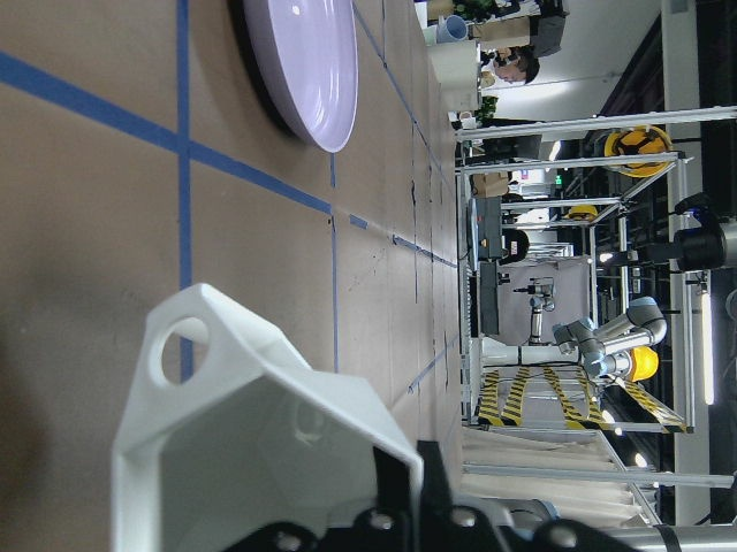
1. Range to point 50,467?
Depth: 0.179 m.
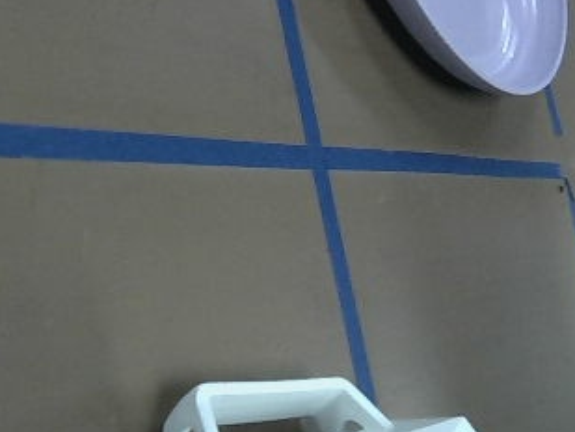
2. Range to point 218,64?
Depth: 0.316 m.
